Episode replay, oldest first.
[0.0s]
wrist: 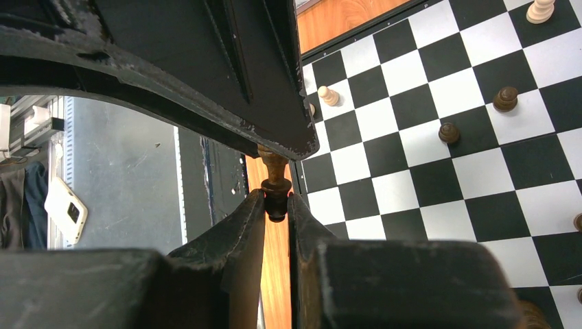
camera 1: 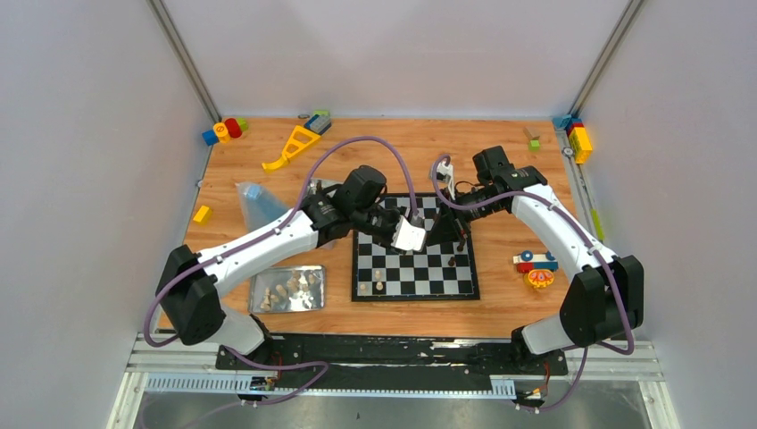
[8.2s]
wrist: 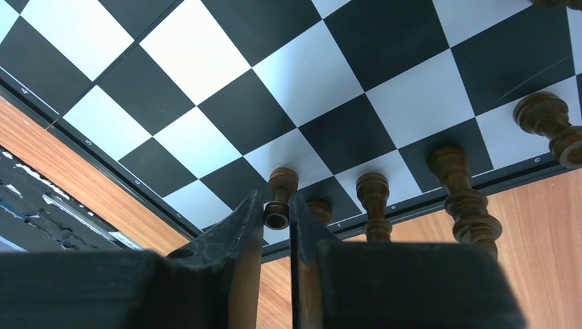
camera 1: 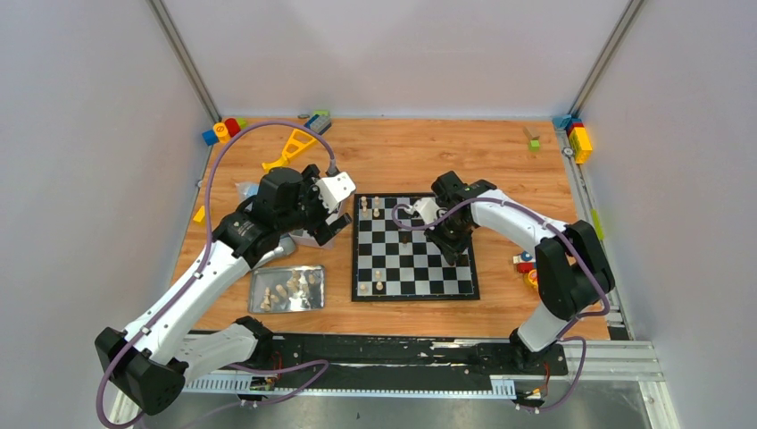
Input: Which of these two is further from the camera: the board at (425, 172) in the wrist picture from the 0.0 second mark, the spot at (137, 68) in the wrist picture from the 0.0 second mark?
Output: The board at (425, 172) in the wrist picture from the 0.0 second mark.
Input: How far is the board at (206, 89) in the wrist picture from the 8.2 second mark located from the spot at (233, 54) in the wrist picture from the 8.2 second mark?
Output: About 0.022 m.
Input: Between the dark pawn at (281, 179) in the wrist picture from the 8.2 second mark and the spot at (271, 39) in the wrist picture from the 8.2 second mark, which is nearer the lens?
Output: The spot at (271, 39) in the wrist picture from the 8.2 second mark.
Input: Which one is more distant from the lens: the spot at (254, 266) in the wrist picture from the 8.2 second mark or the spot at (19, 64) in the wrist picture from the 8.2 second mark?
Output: The spot at (19, 64) in the wrist picture from the 8.2 second mark.
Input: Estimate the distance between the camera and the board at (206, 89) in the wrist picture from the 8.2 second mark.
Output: About 0.137 m.
